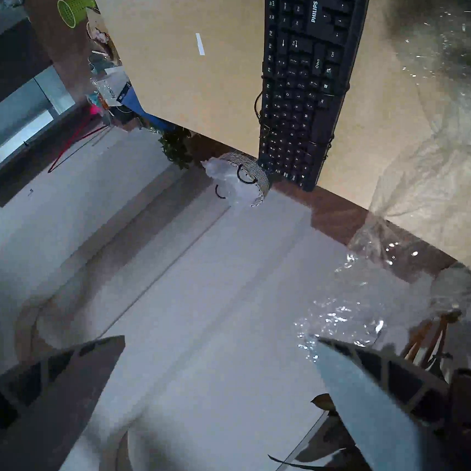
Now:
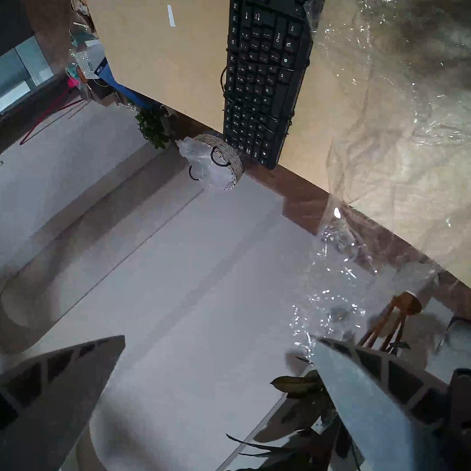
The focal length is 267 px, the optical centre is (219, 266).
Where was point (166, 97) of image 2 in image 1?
[196, 124]
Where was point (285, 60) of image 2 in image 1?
[325, 86]
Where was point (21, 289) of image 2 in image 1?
[56, 313]
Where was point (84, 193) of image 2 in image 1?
[113, 217]
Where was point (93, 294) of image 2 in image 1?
[127, 316]
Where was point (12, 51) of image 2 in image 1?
[32, 81]
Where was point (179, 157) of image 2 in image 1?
[204, 177]
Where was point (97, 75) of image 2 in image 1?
[119, 102]
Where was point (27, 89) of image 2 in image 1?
[50, 118]
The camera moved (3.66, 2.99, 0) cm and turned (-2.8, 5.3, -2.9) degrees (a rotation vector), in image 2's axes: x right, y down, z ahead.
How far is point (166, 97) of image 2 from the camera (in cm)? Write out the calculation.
Match in image 1: (196, 124)
Lens distortion: too large to triangulate
Depth ≈ 65.7 cm
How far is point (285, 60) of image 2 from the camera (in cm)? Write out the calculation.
Match in image 1: (325, 86)
Lens distortion: too large to triangulate
Depth ≈ 34.4 cm
